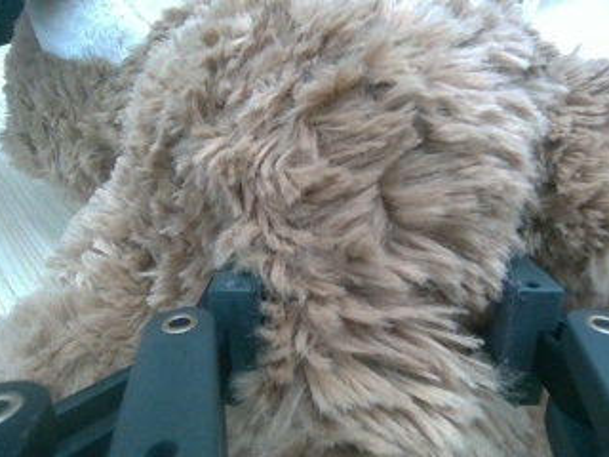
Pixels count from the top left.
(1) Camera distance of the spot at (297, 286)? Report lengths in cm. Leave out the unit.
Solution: 7.5
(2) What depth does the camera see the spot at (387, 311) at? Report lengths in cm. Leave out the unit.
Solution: 7.4
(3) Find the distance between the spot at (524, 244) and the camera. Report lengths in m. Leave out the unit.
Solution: 0.083
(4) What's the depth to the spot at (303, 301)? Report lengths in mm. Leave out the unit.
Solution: 75
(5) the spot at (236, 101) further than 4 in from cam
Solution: no
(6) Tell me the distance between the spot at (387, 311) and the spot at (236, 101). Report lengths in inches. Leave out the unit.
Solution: 2.0
